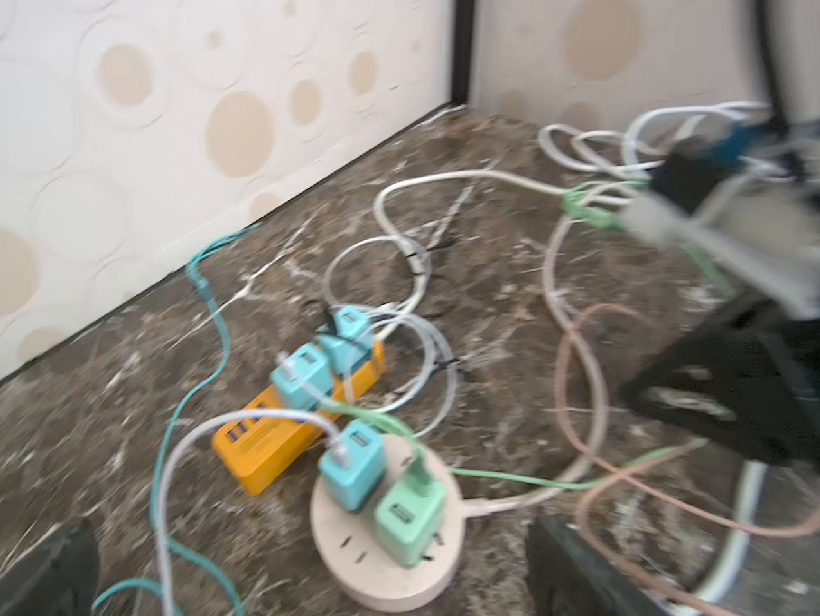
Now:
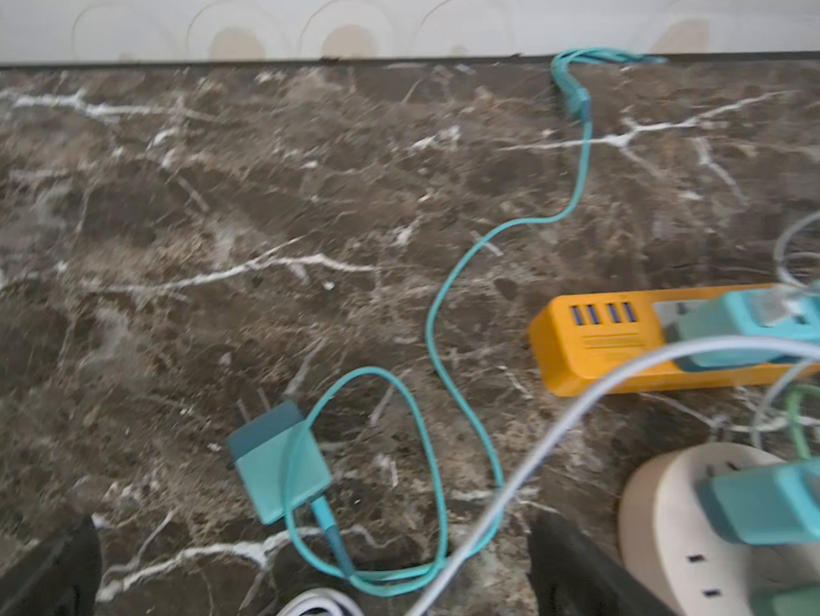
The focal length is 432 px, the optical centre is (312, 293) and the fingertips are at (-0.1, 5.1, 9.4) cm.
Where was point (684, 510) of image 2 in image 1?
[330, 515]
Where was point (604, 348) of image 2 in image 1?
[254, 445]
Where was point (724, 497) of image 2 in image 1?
[331, 492]
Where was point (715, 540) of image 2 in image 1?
[352, 521]
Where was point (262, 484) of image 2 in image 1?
out of view
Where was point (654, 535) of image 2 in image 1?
[318, 546]
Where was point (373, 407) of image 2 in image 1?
out of view
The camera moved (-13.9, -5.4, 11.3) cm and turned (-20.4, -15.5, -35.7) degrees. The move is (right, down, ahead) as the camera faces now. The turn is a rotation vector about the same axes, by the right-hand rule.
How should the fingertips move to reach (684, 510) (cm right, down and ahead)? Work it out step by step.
Match in image 1: (330, 515)
Lens distortion: small
Without the rotation = (330, 515) rotated by (20.4, 15.5, 35.7) degrees = (358, 360)
Parallax in x = 358 - 684 = -326 px
Pixels from centre = 358 - 312 = 46 px
Depth = (focal length * move right - pixels from centre * move ahead) / parallax = (432 * (-13.9) - 46 * 11.3) / (-326) = (-6004.8 - 519.8) / (-326) = -6524.6 / (-326) = 20.0 cm
Right of the camera: about 17.3 cm
Down from the camera: about 9.4 cm
Offset = (right, down, depth) - fingertips = (17.3, 9.4, 20.0) - (-0.1, 5.1, 9.4) = (17.4, 4.3, 10.6) cm
Is that point where the fingertips would close? no
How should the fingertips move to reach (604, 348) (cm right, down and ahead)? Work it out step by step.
Match in image 1: (254, 445)
Lens distortion: small
Without the rotation = (254, 445) rotated by (20.4, 15.5, 35.7) degrees = (338, 269)
Parallax in x = 338 - 604 = -266 px
Pixels from centre = 338 - 312 = 26 px
Depth = (focal length * move right - pixels from centre * move ahead) / parallax = (432 * (-13.9) - 26 * 11.3) / (-266) = (-6004.8 - 293.8) / (-266) = -6298.6 / (-266) = 23.7 cm
Right of the camera: about 16.1 cm
Down from the camera: about 2.8 cm
Offset = (right, down, depth) - fingertips = (16.1, 2.8, 23.7) - (-0.1, 5.1, 9.4) = (16.2, -2.3, 14.3) cm
Is that point where the fingertips would close? no
